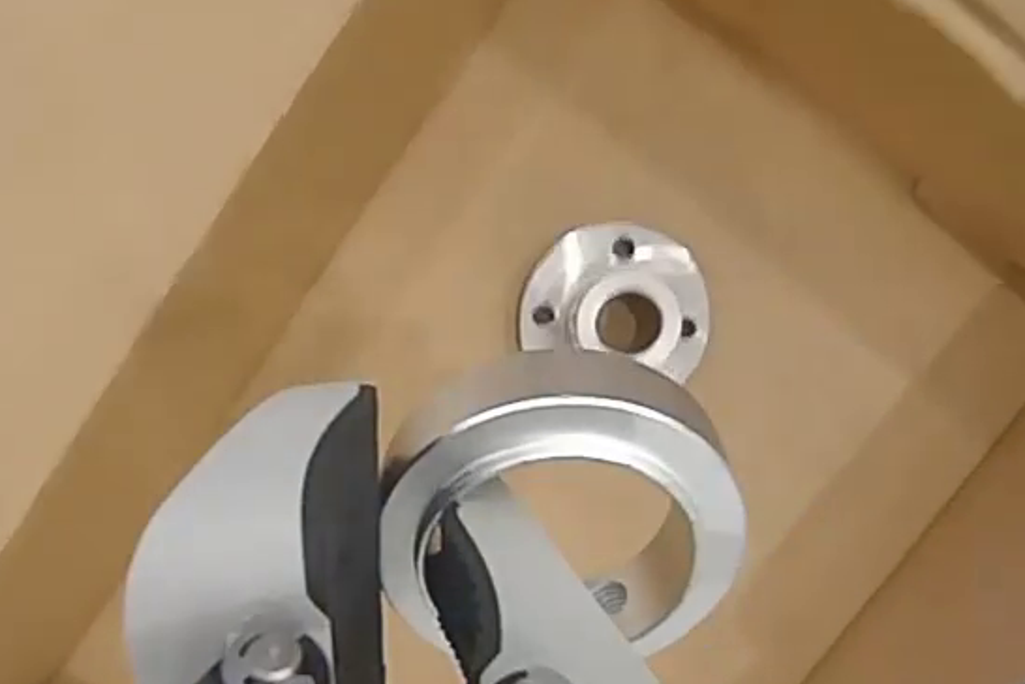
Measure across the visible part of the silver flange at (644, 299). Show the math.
Real size: about 5.4 cm
Endpoints: (530, 277), (711, 313)
Size in the image = sqrt((711 - 530)^2 + (313 - 277)^2) = 185 px
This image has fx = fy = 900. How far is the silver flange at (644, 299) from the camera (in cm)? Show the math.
Distance = focal length * real size / size in the image = 900 * 5.4 / 185 = 26.3 cm
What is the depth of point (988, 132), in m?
0.215
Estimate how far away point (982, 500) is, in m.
0.269
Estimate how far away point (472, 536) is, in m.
0.112
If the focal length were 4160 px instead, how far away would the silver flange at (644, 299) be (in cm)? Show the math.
Distance = focal length * real size / size in the image = 4160 * 5.4 / 185 = 121.4 cm
